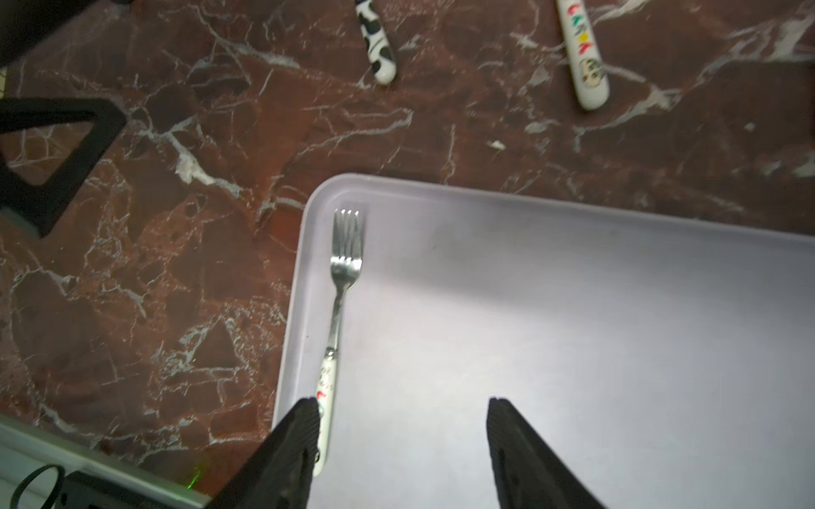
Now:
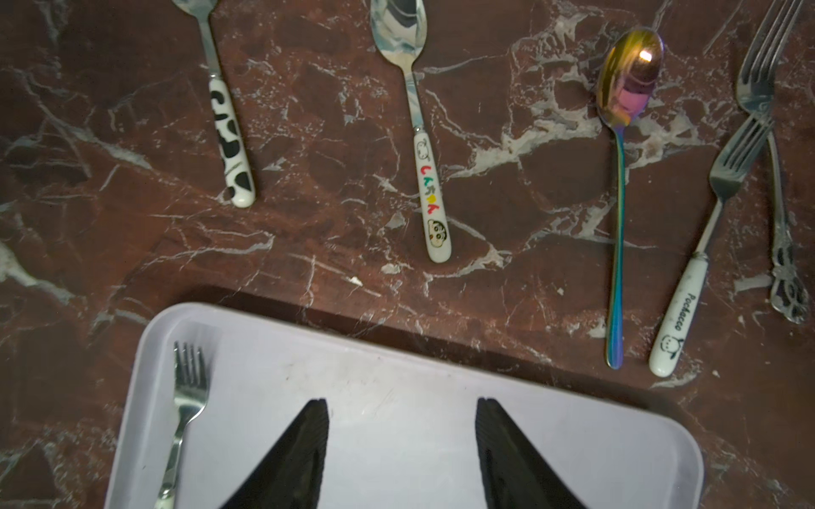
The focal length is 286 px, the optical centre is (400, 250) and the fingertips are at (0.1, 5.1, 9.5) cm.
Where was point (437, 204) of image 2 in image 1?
[590, 42]
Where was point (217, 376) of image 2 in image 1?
[368, 248]
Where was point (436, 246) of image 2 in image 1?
[591, 87]
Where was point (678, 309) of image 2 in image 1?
out of view
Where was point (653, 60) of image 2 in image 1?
out of view
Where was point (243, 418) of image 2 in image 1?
[394, 286]
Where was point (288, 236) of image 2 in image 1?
[426, 109]
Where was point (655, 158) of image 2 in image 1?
out of view
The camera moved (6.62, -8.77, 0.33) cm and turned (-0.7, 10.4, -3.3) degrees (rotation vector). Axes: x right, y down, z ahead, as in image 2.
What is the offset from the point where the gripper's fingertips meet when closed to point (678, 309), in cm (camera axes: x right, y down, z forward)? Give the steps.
Same point in image 1: out of view, so can't triangulate
Estimated depth: about 19.5 cm
Right of the camera: about 19.0 cm
Down from the camera: about 3.8 cm
Offset = (right, down, depth) - fingertips = (19.0, 3.8, 19.5) - (0.1, 5.1, 9.5) = (18.9, -1.3, 10.0) cm
Between the fingers? no
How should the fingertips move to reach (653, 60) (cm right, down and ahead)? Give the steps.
Same point in image 1: out of view, so can't triangulate
Estimated depth: about 18.2 cm
Right of the camera: about 16.2 cm
Down from the camera: about -11.3 cm
Offset = (right, down, depth) - fingertips = (16.2, -11.3, 18.2) - (0.1, 5.1, 9.5) = (16.1, -16.4, 8.7) cm
Between the fingers? no
